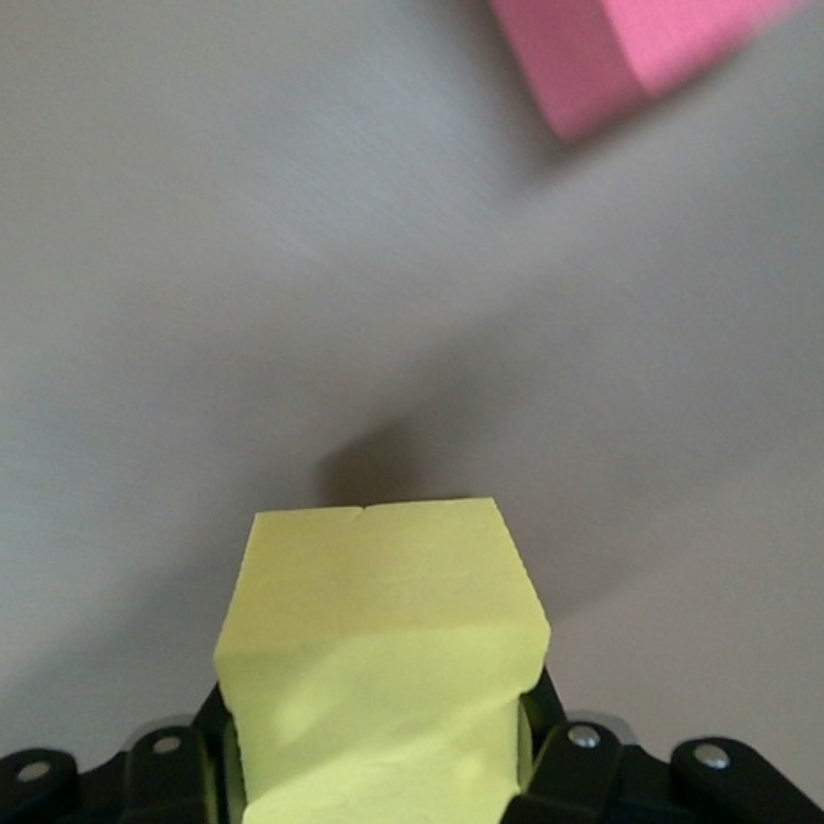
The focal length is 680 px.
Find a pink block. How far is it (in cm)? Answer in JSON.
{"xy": [595, 57], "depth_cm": 13.4}
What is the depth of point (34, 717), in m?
0.211
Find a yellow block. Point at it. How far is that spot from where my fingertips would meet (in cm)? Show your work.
Where the fingertips would meet: at (388, 673), depth ≈ 16.4 cm
Yellow block: at (384, 638), depth ≈ 12.3 cm
Forward = object depth - fingertip depth = 12.3 - 16.4 = -4.1 cm
Right of the fingertips ≈ 0.2 cm
Down from the fingertips ≈ -2.1 cm
Distance = √(forward² + right² + down²) = √((-4.1)² + 0.2² + (-2.1)²) = 4.6 cm
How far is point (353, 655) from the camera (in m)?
0.123
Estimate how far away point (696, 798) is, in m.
0.099
